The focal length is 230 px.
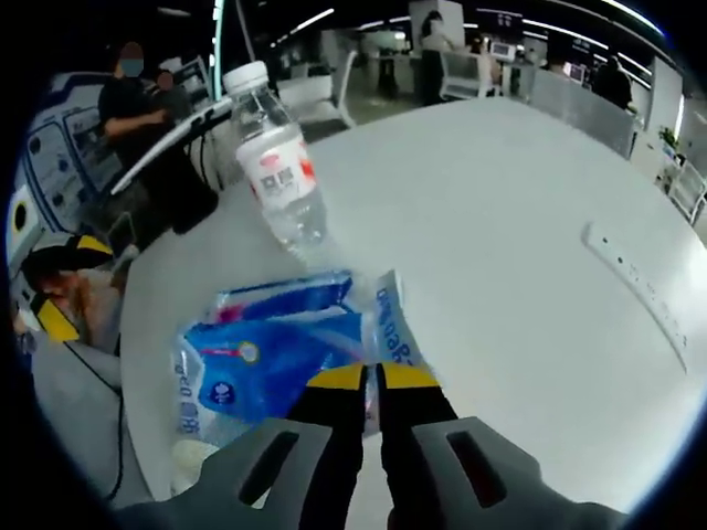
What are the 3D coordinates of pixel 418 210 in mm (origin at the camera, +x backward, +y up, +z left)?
(-242, 51, -57)

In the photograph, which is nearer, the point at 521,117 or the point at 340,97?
the point at 521,117

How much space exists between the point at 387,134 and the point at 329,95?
1405 mm

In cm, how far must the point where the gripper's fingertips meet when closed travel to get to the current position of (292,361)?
6.1

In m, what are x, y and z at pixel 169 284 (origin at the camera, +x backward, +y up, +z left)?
(-0.230, -0.035, 0.259)

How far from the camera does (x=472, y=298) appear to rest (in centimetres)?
17.0

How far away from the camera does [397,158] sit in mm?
323

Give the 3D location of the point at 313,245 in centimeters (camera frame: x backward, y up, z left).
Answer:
(-22.7, 1.2, 5.1)

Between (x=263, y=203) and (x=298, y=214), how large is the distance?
33 millimetres

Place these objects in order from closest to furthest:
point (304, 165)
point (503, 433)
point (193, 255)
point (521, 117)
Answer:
point (503, 433), point (304, 165), point (193, 255), point (521, 117)

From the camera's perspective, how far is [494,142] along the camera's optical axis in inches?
13.30

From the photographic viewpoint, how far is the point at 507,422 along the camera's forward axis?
105 millimetres

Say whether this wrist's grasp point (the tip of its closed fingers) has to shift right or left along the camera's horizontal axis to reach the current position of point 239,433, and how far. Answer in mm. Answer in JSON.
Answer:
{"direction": "left", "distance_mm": 102}

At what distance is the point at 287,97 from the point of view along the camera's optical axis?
4.330ft

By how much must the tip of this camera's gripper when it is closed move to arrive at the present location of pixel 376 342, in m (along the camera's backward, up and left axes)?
(-0.019, 0.000, 0.004)

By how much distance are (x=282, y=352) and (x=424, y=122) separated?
480 mm

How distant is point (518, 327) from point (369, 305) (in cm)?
11.8

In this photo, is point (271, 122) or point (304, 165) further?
point (304, 165)

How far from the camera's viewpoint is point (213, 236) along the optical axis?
27.2 centimetres

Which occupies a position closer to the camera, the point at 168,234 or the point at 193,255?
the point at 193,255

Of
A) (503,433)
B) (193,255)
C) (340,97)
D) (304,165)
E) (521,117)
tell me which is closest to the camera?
(503,433)

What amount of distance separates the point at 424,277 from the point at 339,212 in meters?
0.123

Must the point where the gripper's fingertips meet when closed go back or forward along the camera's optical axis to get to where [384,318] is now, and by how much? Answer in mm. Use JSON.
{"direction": "forward", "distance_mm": 25}

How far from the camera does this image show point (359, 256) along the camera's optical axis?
213 mm

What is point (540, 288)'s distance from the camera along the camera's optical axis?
162 millimetres

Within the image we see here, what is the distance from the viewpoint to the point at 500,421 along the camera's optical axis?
0.352 feet

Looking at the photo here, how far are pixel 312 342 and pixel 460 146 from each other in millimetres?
361
